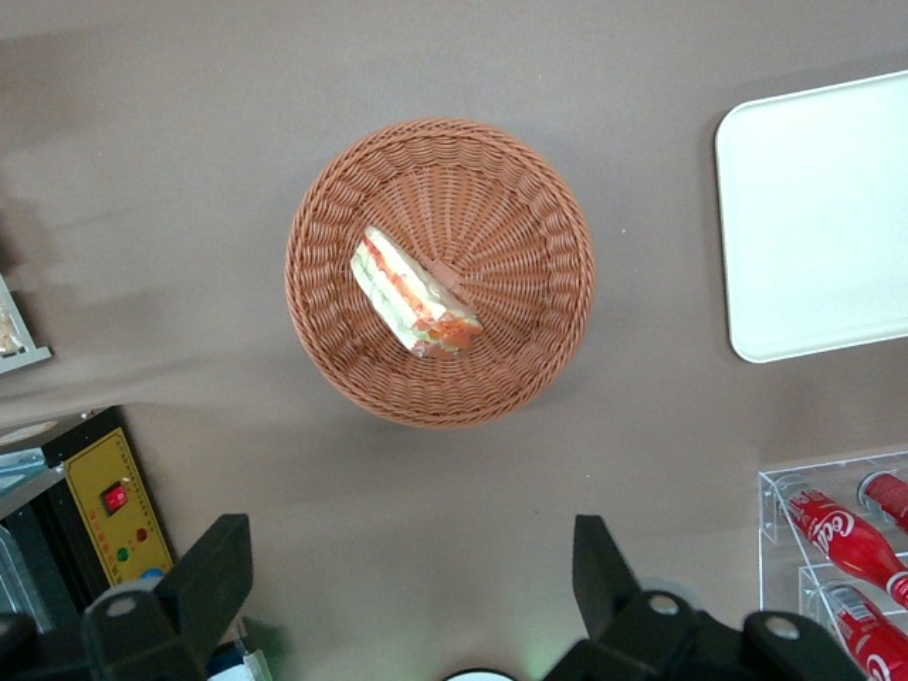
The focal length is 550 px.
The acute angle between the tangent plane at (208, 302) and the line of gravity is 90°.
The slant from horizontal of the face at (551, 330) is 62°.
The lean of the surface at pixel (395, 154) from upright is 38°.
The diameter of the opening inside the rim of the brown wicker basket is 0.27 m.
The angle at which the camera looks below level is 78°.
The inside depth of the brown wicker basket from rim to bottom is 0.05 m.
